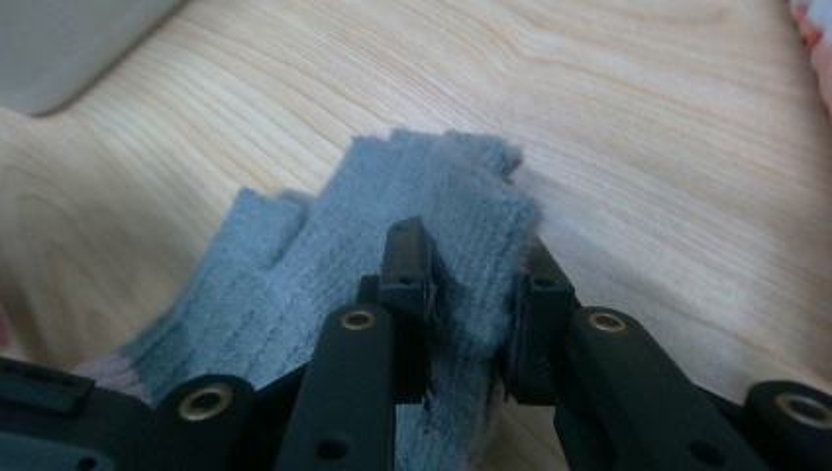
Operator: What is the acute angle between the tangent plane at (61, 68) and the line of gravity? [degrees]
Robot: 2
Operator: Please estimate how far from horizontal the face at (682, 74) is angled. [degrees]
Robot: 0
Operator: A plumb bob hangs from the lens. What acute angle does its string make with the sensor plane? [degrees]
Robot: 62
